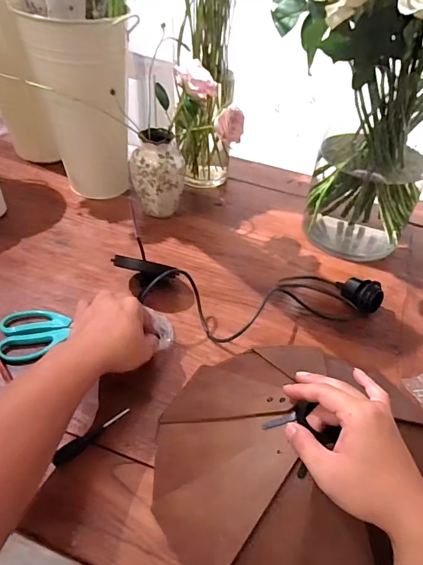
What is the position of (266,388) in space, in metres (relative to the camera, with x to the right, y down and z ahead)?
(0.061, 0.120, 0.428)

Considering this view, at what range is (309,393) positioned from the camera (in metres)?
0.35

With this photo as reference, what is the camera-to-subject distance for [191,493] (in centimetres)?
37.6

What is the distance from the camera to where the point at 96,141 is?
839 mm

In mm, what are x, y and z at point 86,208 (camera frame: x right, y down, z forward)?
(-246, -138, 832)

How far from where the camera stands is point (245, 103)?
4.351ft

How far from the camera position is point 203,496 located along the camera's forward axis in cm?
37.0

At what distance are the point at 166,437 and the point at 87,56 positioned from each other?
57.4 centimetres

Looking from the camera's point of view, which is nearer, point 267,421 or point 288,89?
point 267,421

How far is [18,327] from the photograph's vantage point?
0.56 metres

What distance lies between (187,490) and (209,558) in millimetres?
65

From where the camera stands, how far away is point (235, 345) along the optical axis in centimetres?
56.0

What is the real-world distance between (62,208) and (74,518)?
587 millimetres

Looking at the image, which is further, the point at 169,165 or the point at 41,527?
the point at 169,165

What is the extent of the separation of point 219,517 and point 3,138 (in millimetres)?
1004

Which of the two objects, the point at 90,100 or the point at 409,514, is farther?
the point at 90,100

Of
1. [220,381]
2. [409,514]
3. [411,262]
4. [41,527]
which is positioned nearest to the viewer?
[409,514]

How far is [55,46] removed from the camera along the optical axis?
2.184 ft

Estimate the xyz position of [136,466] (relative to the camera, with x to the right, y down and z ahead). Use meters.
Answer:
(-0.083, 0.207, 0.425)

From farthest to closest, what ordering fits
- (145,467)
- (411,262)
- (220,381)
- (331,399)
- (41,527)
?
(411,262) > (220,381) > (145,467) > (41,527) > (331,399)

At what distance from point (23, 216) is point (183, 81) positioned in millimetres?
395

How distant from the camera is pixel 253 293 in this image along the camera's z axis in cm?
66.0

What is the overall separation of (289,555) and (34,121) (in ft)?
3.01
